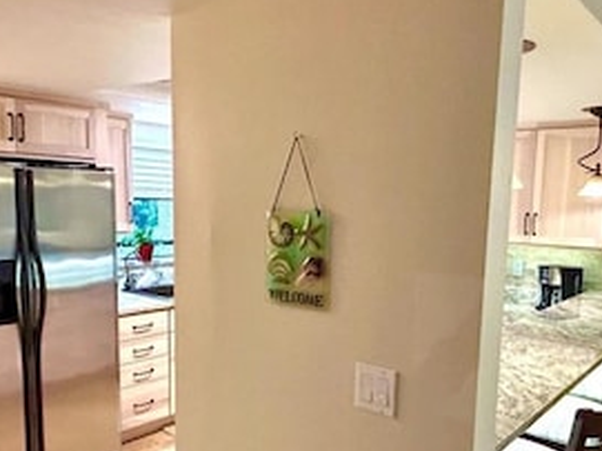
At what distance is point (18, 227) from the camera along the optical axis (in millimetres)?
3059

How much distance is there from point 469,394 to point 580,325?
204 centimetres

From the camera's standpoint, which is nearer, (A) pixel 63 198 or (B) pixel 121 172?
(A) pixel 63 198

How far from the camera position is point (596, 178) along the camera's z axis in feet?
11.6

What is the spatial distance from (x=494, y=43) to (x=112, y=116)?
124 inches

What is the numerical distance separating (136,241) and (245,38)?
3349 mm

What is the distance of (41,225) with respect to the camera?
10.3 feet

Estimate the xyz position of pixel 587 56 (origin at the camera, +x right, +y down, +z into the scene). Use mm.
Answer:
(1035, -597, 2145)

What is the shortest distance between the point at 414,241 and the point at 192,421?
1037 mm

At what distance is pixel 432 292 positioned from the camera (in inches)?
53.3

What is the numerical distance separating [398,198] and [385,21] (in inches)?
16.3

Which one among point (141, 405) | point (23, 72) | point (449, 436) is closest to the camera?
point (449, 436)

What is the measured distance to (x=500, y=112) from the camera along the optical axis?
1265mm

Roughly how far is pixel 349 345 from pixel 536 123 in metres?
2.85

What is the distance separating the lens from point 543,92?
2826mm

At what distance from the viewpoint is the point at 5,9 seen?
1958mm

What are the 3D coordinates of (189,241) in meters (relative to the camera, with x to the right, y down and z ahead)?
(-0.35, 0.06, 1.93)

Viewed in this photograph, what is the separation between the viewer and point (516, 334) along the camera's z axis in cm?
285

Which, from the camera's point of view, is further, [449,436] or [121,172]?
[121,172]

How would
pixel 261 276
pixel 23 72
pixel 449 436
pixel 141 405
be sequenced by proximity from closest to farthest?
pixel 449 436, pixel 261 276, pixel 23 72, pixel 141 405

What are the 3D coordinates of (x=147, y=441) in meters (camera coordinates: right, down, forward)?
(-1.01, 1.45, 3.95)

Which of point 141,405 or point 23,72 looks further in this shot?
point 141,405

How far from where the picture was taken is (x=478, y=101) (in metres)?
1.27
